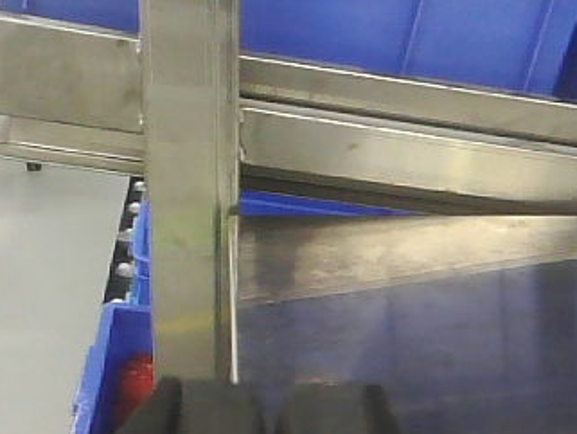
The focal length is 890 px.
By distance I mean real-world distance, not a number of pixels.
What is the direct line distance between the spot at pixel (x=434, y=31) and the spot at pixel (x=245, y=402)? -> 62.3 cm
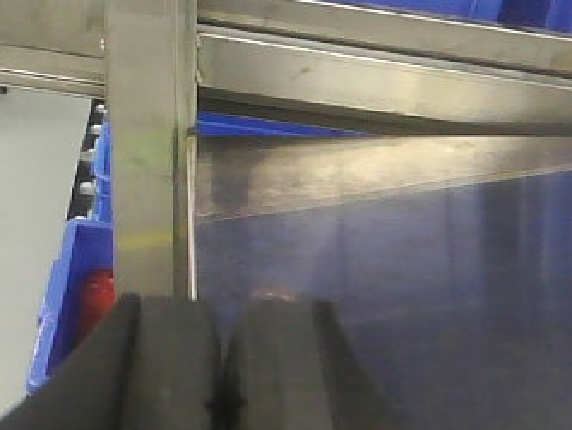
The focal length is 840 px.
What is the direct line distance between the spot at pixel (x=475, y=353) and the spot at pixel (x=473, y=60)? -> 36.1 cm
